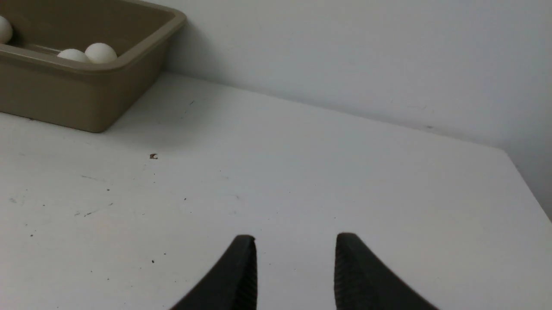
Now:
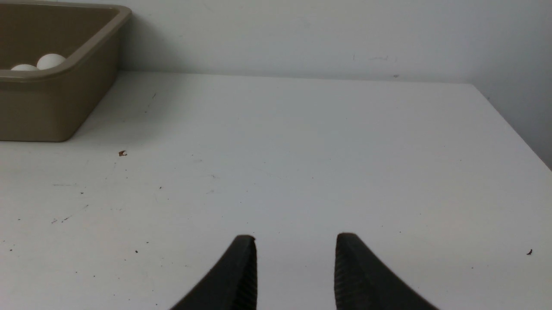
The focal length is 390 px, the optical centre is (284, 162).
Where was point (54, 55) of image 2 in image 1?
[104, 45]
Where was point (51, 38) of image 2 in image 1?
[104, 27]
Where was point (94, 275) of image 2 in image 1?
[107, 278]
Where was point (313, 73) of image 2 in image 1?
[348, 109]
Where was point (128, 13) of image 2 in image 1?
[183, 19]
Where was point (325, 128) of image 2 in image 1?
[353, 167]
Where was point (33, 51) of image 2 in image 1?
[87, 39]
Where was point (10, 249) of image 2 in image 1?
[29, 235]
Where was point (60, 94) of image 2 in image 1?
[106, 89]
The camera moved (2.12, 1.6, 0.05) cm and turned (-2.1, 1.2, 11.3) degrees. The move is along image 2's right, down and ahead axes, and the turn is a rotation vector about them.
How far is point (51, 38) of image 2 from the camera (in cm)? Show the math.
Match in image 1: (104, 27)
Lens distortion: small
With the camera's turn undone = (104, 27) rotated by (2.1, -1.2, -11.3) degrees = (67, 49)
Shift in x = 67 − 51 = 16 px
Pixels from centre = 67 − 284 = -217 px
Depth = (focal length × move right − pixels from centre × move ahead) ÷ shift = (390 × 2.12 − (-217) × 0.05) ÷ 16 = (826.8 − (-10.85)) ÷ 16 = 837.65 ÷ 16 = 52.4 cm
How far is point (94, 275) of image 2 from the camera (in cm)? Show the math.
Match in image 1: (107, 278)
Lens distortion: small
With the camera's turn undone = (107, 278) rotated by (2.1, -1.2, -11.3) degrees = (124, 297)
Shift in x = 124 − 94 = 30 px
Pixels from centre = 124 − 284 = -160 px
Depth = (focal length × move right − pixels from centre × move ahead) ÷ shift = (390 × 2.12 − (-160) × 0.05) ÷ 30 = (826.8 − (-8)) ÷ 30 = 834.8 ÷ 30 = 27.8 cm
